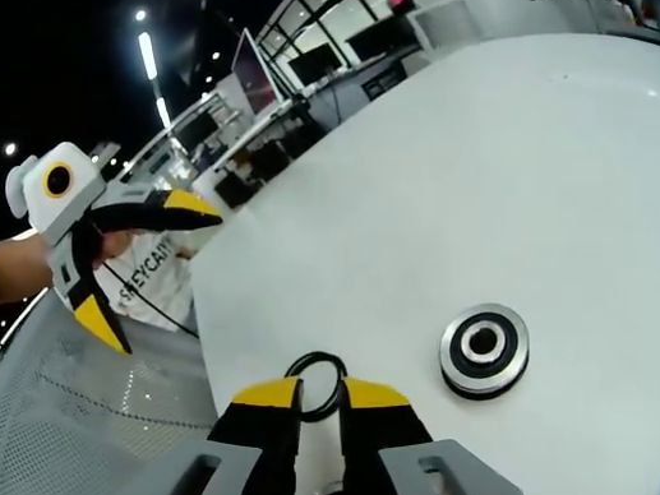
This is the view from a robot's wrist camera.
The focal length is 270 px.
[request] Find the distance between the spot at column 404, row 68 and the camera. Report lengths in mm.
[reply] About 1717 mm.
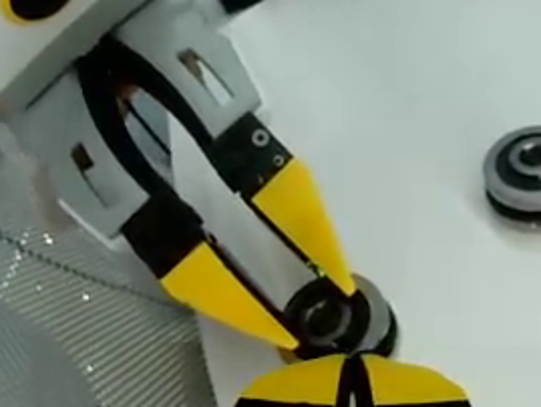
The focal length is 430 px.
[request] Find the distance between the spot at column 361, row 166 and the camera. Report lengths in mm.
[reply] About 216 mm.
